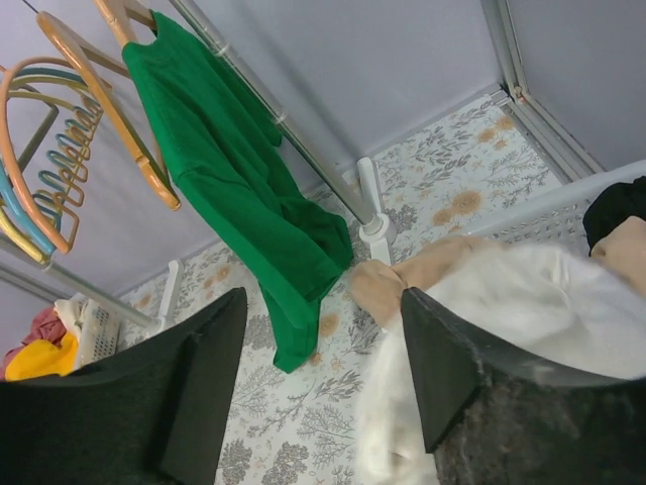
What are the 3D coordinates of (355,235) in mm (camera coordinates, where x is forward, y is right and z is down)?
(684, 50, -19)

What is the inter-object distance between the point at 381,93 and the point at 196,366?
0.730 metres

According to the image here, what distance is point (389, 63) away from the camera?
27.55 inches

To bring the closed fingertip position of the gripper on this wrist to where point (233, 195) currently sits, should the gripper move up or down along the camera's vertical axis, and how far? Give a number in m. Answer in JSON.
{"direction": "up", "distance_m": 0.068}

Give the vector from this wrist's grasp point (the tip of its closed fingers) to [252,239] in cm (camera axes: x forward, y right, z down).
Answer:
(21.4, -6.7, -2.5)

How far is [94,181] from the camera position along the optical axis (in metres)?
0.811

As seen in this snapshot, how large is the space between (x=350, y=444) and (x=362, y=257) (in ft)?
0.921

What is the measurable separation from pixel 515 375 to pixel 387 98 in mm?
747

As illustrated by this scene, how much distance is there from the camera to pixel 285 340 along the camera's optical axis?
613 mm

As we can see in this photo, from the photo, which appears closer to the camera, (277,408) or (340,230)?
(277,408)

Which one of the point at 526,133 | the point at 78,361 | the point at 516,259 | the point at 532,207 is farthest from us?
the point at 78,361

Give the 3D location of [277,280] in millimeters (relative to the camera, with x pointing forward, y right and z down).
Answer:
(364, -46, 30)

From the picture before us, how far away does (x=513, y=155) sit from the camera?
599mm

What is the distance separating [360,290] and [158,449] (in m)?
0.357

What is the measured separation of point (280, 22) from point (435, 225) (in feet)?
1.356

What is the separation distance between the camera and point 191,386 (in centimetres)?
9.3

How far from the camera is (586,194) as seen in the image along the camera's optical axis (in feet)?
1.282

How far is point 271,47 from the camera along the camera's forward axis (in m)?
0.667

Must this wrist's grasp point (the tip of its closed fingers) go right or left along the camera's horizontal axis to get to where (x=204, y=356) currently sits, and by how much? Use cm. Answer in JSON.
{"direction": "left", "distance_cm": 3.1}

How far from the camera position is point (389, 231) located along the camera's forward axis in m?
0.621

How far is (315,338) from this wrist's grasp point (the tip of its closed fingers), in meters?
0.463

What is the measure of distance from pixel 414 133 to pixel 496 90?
16.5 cm

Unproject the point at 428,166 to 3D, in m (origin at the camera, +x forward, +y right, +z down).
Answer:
(0.686, 0.177, -0.141)

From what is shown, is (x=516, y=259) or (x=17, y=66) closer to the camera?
(x=516, y=259)

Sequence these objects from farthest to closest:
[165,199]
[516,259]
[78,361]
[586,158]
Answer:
[78,361], [586,158], [165,199], [516,259]

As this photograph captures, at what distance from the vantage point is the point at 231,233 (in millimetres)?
348

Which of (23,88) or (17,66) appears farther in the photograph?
(23,88)
